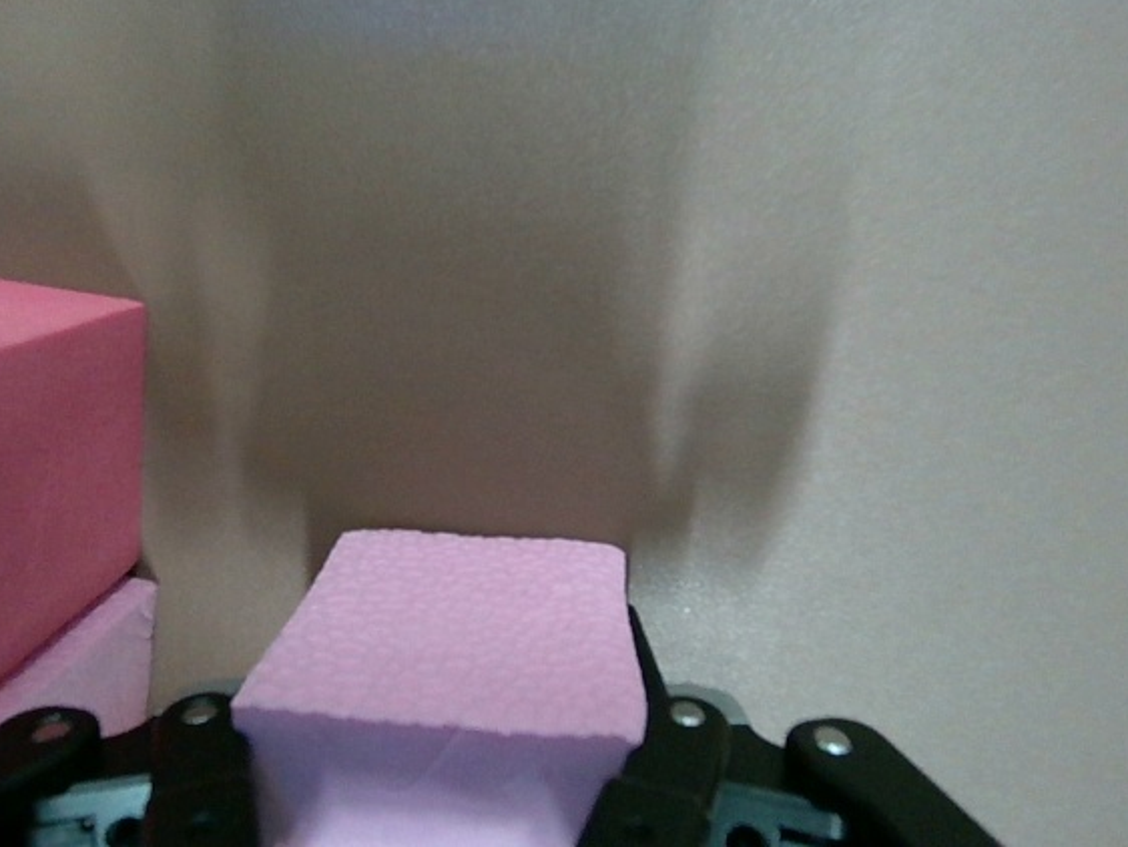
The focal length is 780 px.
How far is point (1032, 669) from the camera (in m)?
0.154
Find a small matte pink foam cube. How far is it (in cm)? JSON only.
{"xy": [7, 384], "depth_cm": 12.0}
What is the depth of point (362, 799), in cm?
10.5
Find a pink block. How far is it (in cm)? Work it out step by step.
Pixel: (444, 697)
Endpoints: (243, 688), (641, 688)
Apparent size = 641 - 243 = 398 px
Physical size ≈ 5.7 cm
Depth = focal length · physical size / apparent size = 780 · 5.7 / 398 = 11.2 cm
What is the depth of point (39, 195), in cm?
15.3
